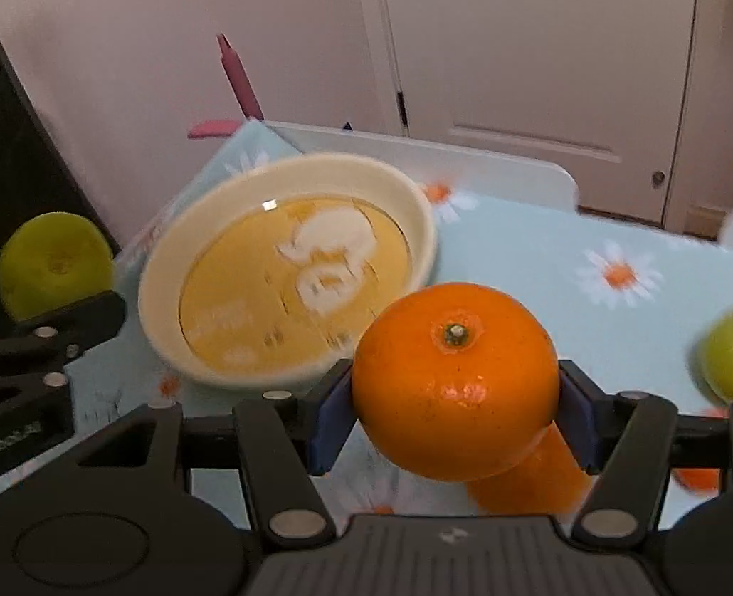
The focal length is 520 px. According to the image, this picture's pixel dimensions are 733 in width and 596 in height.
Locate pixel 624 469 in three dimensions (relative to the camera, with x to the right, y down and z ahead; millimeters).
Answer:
(36, 26, 68)

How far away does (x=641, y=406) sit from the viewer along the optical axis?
87 millimetres

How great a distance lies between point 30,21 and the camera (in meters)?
0.58

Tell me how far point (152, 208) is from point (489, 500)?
863mm

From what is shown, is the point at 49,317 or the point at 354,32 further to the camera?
the point at 354,32

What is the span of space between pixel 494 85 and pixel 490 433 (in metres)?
1.30

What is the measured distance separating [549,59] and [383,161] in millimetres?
940

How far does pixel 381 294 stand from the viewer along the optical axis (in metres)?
0.33

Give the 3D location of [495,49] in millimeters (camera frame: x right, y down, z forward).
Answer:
(301, -600, 1159)

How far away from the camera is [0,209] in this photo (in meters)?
0.50

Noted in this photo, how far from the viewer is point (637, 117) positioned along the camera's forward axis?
109.2cm

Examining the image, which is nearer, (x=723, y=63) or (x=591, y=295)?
(x=591, y=295)

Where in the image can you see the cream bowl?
[287, 277]

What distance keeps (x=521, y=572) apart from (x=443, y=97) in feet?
4.71

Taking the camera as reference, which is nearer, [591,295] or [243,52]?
[591,295]

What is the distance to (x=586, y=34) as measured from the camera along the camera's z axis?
1.01 meters

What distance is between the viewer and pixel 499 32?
112.1cm

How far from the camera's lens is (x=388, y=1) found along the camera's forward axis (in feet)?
3.95
